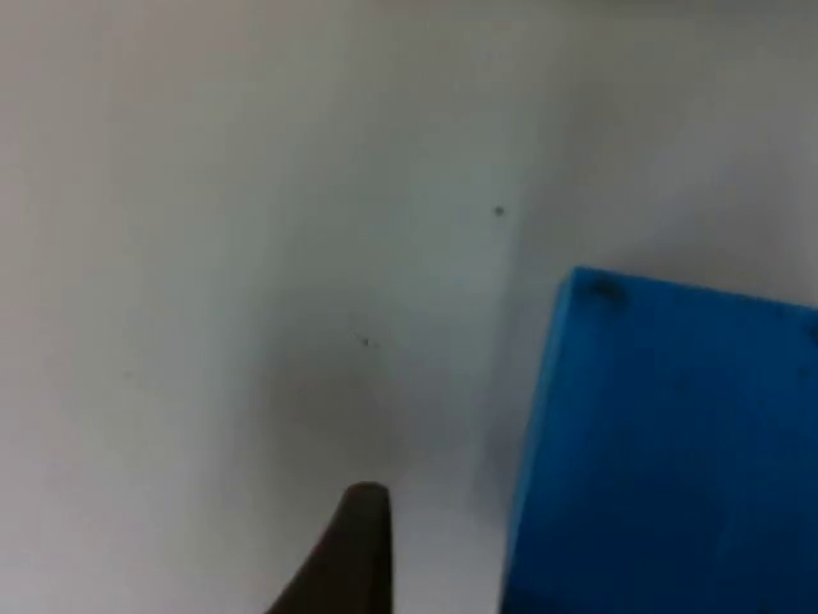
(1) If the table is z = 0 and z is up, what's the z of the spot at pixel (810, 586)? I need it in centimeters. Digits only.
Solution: 4.9
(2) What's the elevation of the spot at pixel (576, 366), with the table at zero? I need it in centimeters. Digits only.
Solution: 4.9
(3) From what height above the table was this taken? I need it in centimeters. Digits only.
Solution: 15.0
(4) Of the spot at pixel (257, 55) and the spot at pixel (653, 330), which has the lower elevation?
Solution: spot at pixel (257, 55)
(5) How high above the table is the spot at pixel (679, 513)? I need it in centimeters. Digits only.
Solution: 4.9
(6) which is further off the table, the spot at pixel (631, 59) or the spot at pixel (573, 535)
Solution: spot at pixel (573, 535)
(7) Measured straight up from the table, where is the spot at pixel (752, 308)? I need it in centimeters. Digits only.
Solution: 4.9
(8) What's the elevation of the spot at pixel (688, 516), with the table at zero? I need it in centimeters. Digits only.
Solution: 4.9
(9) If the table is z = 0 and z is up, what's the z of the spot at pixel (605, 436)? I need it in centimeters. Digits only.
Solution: 4.9
